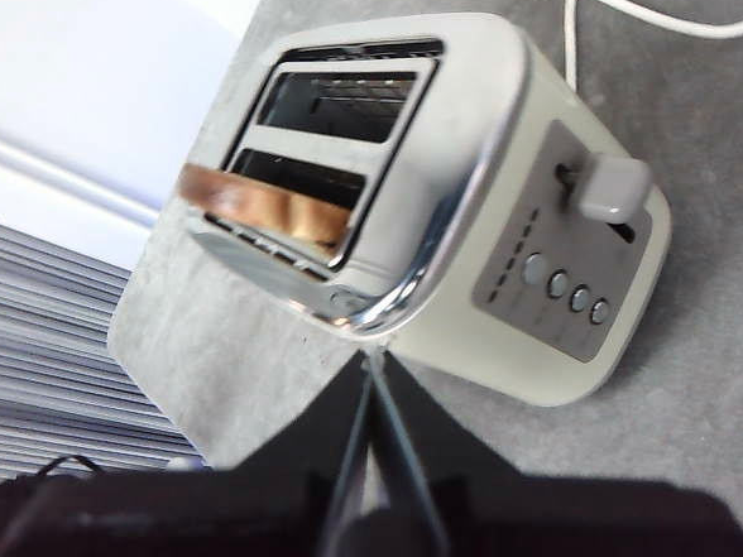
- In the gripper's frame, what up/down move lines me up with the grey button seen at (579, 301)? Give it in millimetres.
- You'd move 48 millimetres down.
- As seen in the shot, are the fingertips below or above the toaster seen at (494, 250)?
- In the shot, the fingertips are below the toaster seen at (494, 250).
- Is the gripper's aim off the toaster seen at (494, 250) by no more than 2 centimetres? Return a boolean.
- false
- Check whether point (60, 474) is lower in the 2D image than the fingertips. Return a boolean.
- True.
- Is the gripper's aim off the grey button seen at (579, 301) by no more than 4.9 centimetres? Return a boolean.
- false
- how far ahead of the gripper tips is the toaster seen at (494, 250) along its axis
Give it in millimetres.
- Approx. 99 millimetres.
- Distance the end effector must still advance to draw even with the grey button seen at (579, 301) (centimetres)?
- Estimated 13 centimetres.
